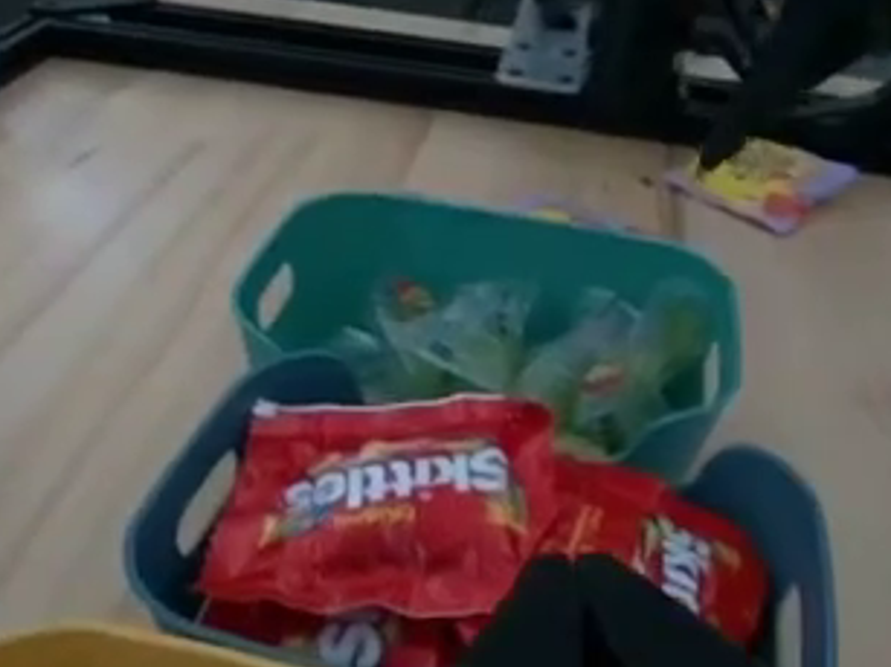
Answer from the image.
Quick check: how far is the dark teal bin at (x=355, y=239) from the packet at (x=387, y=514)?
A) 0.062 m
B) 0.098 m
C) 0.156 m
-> C
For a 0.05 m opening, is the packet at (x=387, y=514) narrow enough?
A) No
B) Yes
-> A
